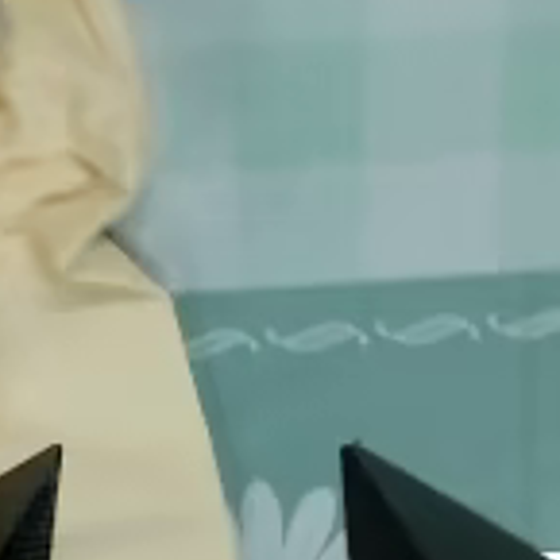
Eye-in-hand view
> What's the distance to the point at (x=330, y=260) from the camera position? In cm, please. Round it.
about 30 cm
> Along the viewing direction, how far away is the point at (x=442, y=303)? In cm, please. Round it.
about 30 cm
> Checking: how far is the point at (x=291, y=283) from my camera right now? In cm, please. Round it.
about 30 cm
> is the camera less than 63 cm away from the point at (x=511, y=233)
yes
> Depth to the point at (x=152, y=469), please. In cm, please. Round it.
about 31 cm
